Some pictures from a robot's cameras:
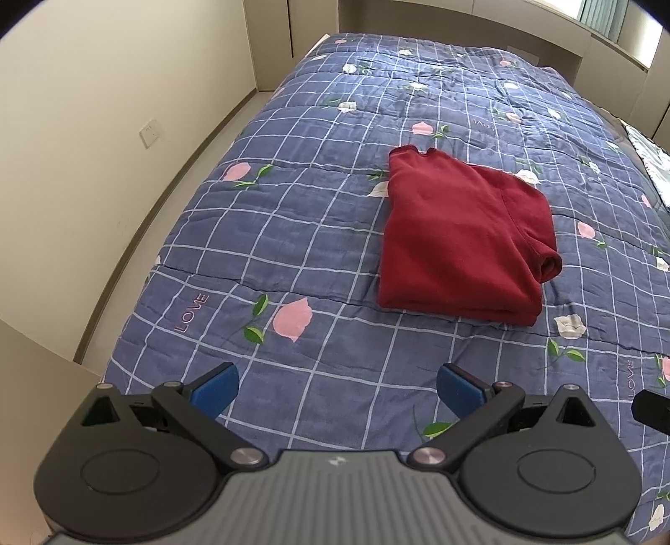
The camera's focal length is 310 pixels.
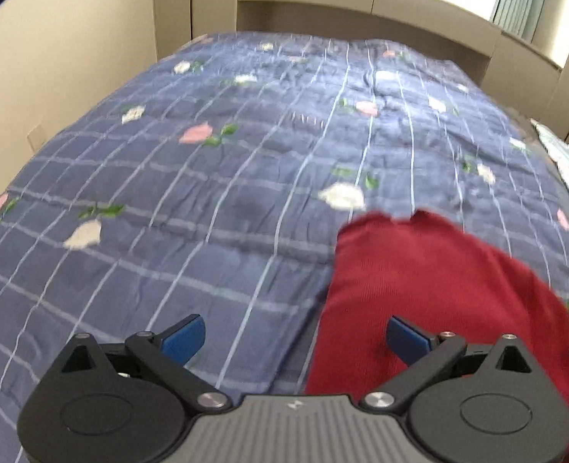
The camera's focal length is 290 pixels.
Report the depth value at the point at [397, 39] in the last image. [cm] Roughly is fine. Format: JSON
{"answer_cm": 122}

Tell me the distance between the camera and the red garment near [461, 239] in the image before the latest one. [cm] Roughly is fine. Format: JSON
{"answer_cm": 33}

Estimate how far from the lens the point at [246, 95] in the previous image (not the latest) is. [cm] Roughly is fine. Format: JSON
{"answer_cm": 160}

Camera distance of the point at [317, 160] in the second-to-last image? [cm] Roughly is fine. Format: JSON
{"answer_cm": 48}

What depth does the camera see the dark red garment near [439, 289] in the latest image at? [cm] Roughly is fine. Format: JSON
{"answer_cm": 18}

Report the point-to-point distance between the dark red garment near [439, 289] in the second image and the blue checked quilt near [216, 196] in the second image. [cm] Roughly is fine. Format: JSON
{"answer_cm": 23}

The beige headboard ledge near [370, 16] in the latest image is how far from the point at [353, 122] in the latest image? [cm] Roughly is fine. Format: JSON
{"answer_cm": 127}

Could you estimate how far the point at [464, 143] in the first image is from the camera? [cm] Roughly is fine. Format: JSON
{"answer_cm": 52}

